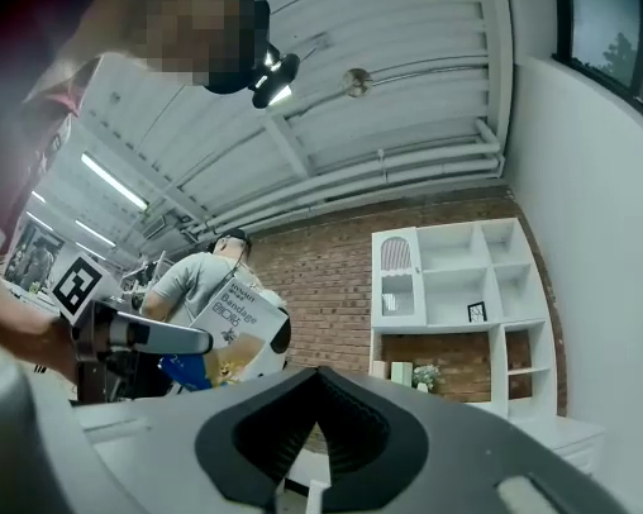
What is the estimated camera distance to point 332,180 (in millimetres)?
1677

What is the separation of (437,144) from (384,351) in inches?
74.08

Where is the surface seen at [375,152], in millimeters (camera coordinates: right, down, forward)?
(526, -1042, 1772)

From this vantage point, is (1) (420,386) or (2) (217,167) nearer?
(1) (420,386)

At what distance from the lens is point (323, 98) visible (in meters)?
1.401

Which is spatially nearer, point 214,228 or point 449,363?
point 449,363

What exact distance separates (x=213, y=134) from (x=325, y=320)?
2180 mm

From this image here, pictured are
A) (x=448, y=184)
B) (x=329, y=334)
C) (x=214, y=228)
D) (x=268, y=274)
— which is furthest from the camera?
(x=214, y=228)

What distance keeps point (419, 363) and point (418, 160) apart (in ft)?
4.907

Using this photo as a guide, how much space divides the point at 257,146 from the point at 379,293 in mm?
1875

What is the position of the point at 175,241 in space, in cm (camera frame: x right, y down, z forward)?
(-277.9, -35.5, 316.3)

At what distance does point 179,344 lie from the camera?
0.147m

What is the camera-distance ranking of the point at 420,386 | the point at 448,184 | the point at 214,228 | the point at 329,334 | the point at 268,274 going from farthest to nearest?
the point at 214,228 > the point at 268,274 > the point at 448,184 > the point at 329,334 > the point at 420,386

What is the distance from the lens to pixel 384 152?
1.730 m

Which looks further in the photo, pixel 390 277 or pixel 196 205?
pixel 196 205

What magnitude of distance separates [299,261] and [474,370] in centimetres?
169.7

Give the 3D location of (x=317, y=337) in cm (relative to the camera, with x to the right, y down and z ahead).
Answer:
(-3.6, 63.9, 144.1)

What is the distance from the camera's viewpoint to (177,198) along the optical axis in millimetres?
2446

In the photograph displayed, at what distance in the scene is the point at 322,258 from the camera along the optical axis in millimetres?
1815

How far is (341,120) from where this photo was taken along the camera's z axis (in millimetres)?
1557

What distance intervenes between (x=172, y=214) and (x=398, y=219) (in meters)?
3.601

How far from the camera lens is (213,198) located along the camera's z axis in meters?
2.568

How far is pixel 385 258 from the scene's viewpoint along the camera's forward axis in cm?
119.1
